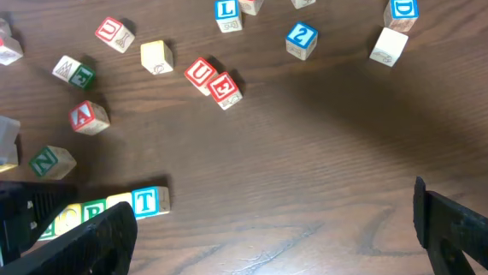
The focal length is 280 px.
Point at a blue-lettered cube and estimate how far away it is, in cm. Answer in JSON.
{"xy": [226, 5], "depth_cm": 36.0}
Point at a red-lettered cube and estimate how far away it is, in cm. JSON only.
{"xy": [223, 88], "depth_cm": 33.0}
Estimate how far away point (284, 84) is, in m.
0.357
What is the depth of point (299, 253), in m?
0.305
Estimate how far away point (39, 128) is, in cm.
37.2
